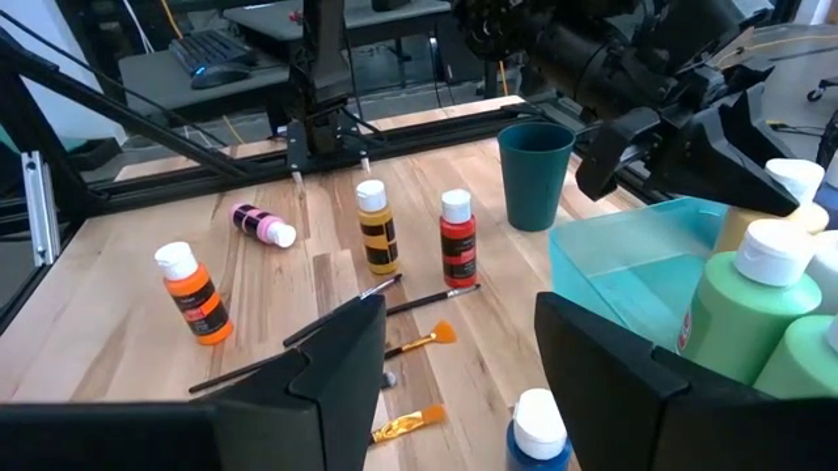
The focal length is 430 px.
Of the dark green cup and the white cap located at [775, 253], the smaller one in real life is the white cap.
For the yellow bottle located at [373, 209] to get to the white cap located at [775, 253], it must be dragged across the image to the right.
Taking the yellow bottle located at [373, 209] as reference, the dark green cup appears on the right side in the photo.
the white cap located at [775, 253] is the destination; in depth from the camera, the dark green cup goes closer
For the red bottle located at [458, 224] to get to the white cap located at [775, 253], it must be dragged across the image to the right.
